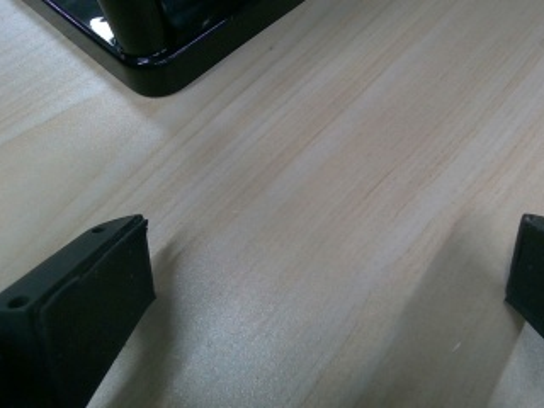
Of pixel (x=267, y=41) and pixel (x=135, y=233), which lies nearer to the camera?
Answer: pixel (x=135, y=233)
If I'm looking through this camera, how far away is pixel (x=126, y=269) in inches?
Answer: about 2.9in
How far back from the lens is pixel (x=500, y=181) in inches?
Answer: about 4.3in
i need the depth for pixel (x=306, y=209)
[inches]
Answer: about 4.2in
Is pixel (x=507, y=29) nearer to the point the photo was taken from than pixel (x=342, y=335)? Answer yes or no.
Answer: no
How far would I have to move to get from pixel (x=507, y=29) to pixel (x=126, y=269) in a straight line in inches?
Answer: about 6.2in
